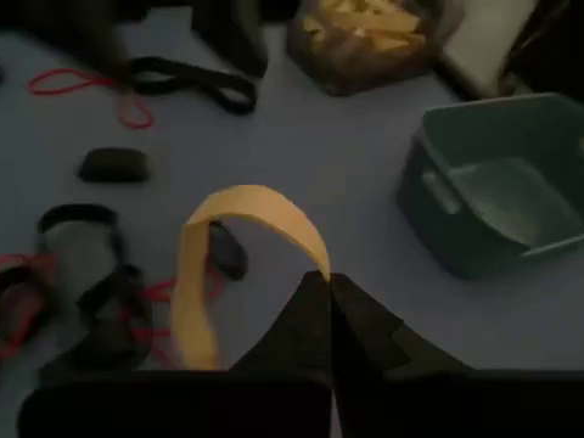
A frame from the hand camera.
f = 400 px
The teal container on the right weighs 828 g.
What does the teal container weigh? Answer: 828 g
What's the depth to the teal basket located at (524, 183) (cm)? Answer: Roughly 42.4 cm from the viewpoint.
Find the depth of the spot at pixel (236, 269). Measure in cm. Answer: About 29.8 cm from the camera.
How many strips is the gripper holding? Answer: One
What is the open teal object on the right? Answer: A plastic basket or bin
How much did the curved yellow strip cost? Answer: Can't tell from the photo
